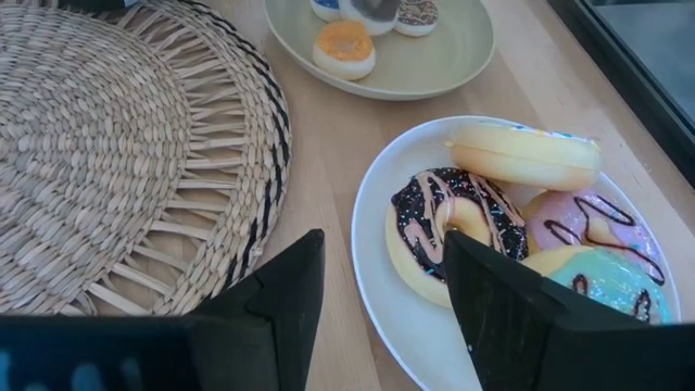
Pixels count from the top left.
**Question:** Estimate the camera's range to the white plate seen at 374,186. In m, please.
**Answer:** Approx. 0.216 metres.

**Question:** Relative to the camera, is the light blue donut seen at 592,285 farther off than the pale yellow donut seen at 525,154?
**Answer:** No.

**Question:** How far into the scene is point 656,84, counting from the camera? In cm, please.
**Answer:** Approx. 30.4 centimetres.

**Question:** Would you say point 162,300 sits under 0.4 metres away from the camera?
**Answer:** Yes.

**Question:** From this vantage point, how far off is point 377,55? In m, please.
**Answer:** Approx. 0.294 metres.

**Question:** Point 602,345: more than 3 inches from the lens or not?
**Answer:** No.

